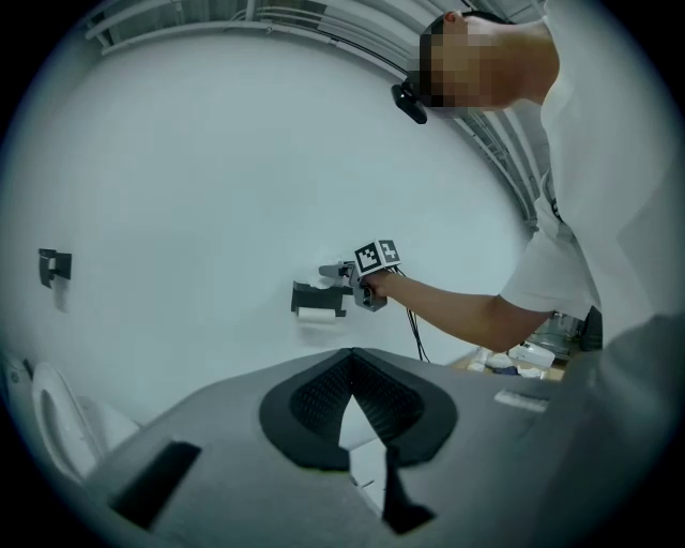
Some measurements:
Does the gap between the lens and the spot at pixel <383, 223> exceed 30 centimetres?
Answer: Yes.
